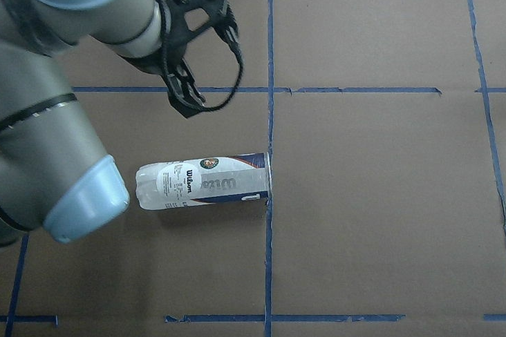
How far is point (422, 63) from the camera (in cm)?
92.3
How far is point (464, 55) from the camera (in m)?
0.928
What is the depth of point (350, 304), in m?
0.763
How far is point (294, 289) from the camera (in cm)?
76.9
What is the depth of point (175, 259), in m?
0.787
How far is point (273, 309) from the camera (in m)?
0.761
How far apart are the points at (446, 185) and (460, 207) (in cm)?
4.3
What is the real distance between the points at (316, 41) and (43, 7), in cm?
61.6
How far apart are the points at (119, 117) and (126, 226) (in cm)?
20.1
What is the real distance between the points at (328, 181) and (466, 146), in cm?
25.8
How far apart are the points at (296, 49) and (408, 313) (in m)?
0.511
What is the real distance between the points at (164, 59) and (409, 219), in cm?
50.0
